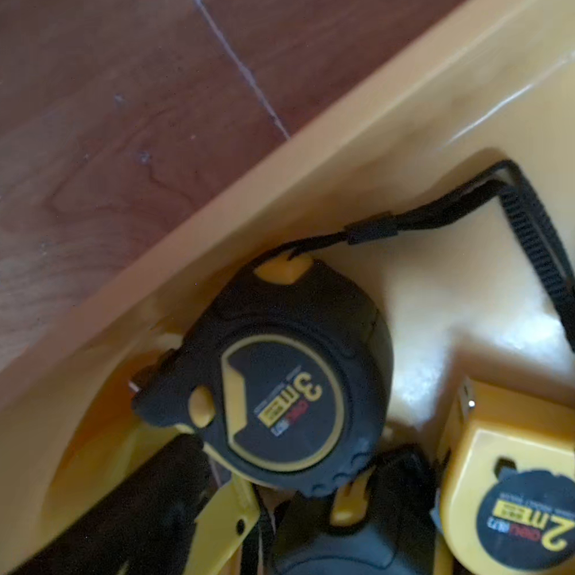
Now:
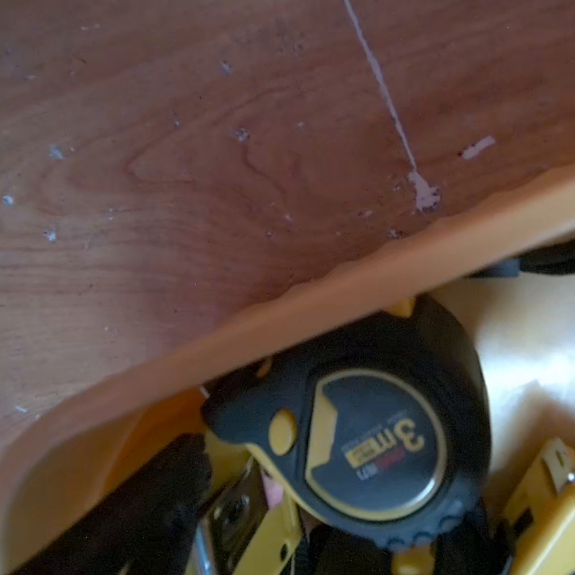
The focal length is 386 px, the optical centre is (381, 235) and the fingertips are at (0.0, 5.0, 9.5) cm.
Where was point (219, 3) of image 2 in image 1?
[102, 43]
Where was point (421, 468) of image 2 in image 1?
[324, 414]
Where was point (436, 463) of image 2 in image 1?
[336, 407]
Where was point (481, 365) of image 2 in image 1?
[390, 322]
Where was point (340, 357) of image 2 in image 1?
[236, 329]
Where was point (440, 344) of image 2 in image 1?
[318, 300]
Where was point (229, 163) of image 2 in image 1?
[138, 183]
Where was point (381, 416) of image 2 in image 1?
[281, 375]
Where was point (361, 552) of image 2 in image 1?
[303, 507]
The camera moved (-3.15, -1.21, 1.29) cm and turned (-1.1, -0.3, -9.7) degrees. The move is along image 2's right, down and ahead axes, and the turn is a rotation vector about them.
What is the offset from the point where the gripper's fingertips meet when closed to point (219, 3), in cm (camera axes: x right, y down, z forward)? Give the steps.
Match in image 1: (102, 43)
Lens distortion: small
Without the rotation = (102, 43) rotated by (1.1, 0.3, 9.7) degrees = (139, -10)
Parallax in x = 139 - 219 = -80 px
Pixels from centre = 139 - 381 = -242 px
Depth = (focal length * move right - pixels from centre * move ahead) / parallax = (386 * (-3.15) - (-242) * 1.29) / (-80) = (-1215.9 - (-312.18)) / (-80) = -903.72 / (-80) = 11.3 cm
Right of the camera: about -4.7 cm
Down from the camera: about -6.4 cm
From the fingertips = (right, down, depth) - fingertips = (-4.7, -6.4, 11.3) - (0.0, 5.0, 9.5) = (-4.7, -11.4, 1.8) cm
If I closed now, would that point be between the fingertips? no
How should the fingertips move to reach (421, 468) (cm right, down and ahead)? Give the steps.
Match in image 1: (324, 414)
Lens distortion: small
Without the rotation = (324, 414) rotated by (1.1, 0.3, 9.7) degrees = (298, 393)
Parallax in x = 298 - 421 = -123 px
Pixels from centre = 298 - 381 = -83 px
Depth = (focal length * move right - pixels from centre * move ahead) / parallax = (386 * (-3.15) - (-83) * 1.29) / (-123) = (-1215.9 - (-107.07)) / (-123) = -1108.83 / (-123) = 9.0 cm
Right of the camera: about 0.9 cm
Down from the camera: about 5.1 cm
From the fingertips = (right, down, depth) - fingertips = (0.9, 5.1, 9.0) - (0.0, 5.0, 9.5) = (0.9, 0.1, -0.5) cm
If I closed now, would that point be between the fingertips? yes
